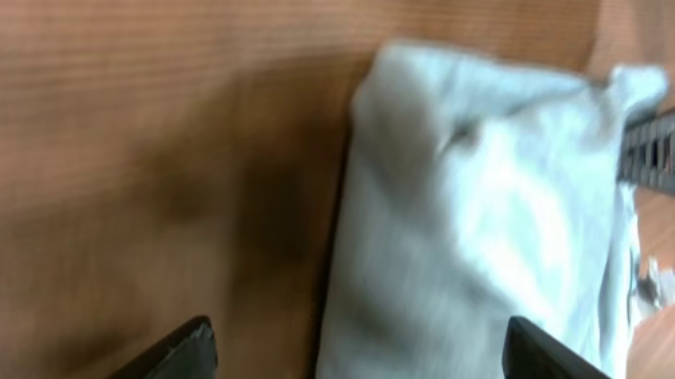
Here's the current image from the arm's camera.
Measured from the camera, the spot at (174, 254) is 10.6 centimetres away.
In the real scene, the spot at (174, 254) and the spot at (625, 183) are separated by 20.0 centimetres, point to point.
Of the spot at (398, 198) and the spot at (625, 183), the one farther from the camera is the spot at (625, 183).
The depth of the spot at (116, 55) is 9.4 centimetres.
Going straight from the spot at (412, 153) to the spot at (398, 198) covers 1.3 centimetres.
A straight line from the spot at (152, 311) to the spot at (116, 55) would be 5.8 centimetres long.
